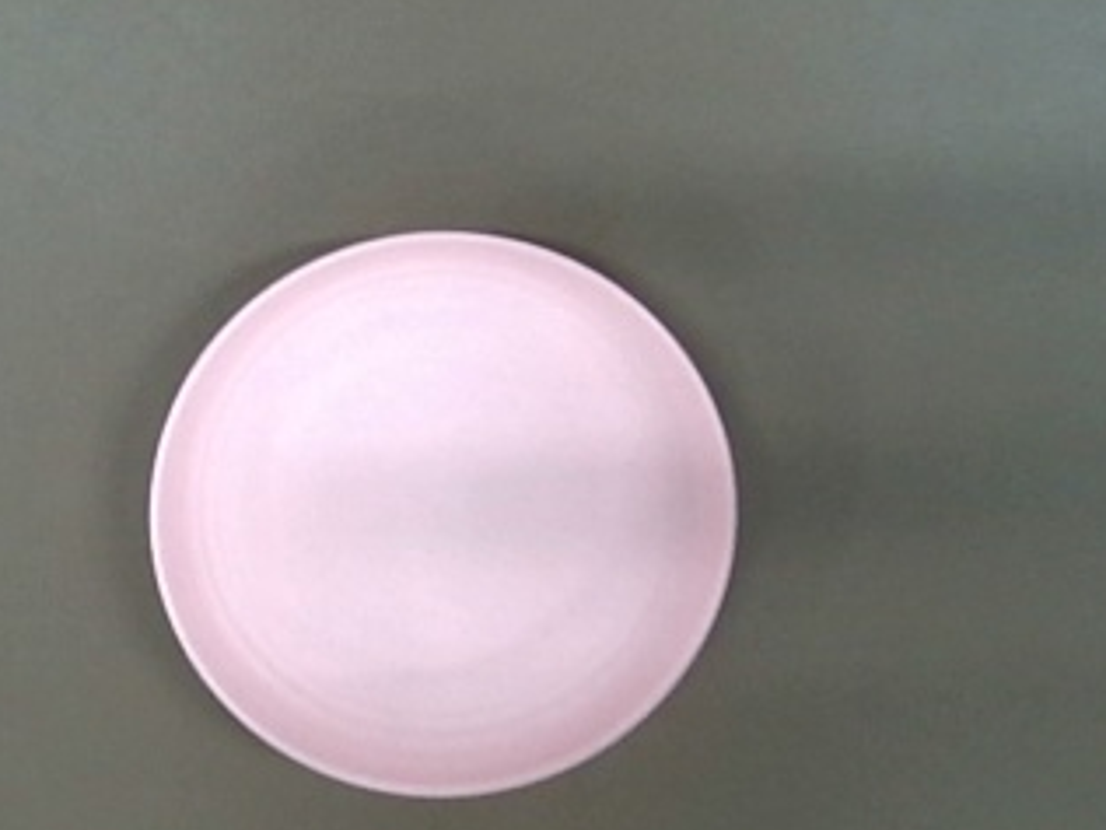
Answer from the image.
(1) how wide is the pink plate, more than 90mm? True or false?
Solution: True.
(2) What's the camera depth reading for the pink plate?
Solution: 484mm.
